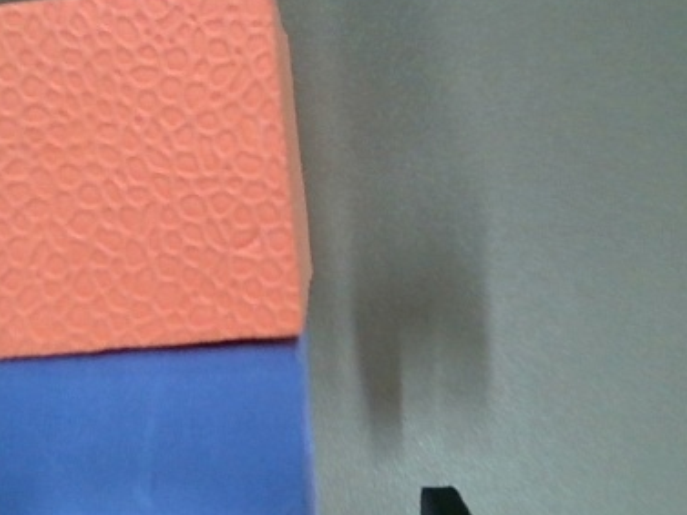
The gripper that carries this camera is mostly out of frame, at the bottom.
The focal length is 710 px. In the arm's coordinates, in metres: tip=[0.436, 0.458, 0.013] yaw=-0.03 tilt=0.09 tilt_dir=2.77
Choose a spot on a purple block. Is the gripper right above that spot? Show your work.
Purple block: pixel (143, 503)
Where the gripper would land: (214, 497)
Offset right in the picture ~ -0.007 m
Offset up in the picture ~ 0.019 m
Picture right, in the arm's axes = (cos(yaw), sin(yaw)) = (cos(-0.03), sin(-0.03)) = (1.000, -0.030)
Picture up, in the arm's axes = (-sin(yaw), cos(yaw)) = (0.030, 1.000)
Move = offset right * picture right + offset up * picture up = -0.007 * (1.000, -0.030) + 0.019 * (0.030, 1.000) = (-0.006, 0.019) m
Goal = tip + move = (0.436, 0.458) + (-0.006, 0.019) = (0.430, 0.477) m
Length of the move = sqrt((-0.006)**2 + 0.019**2) = 0.01992 m
Lined up (within 0.02 m)? 0.01992 < 0.02, so yes
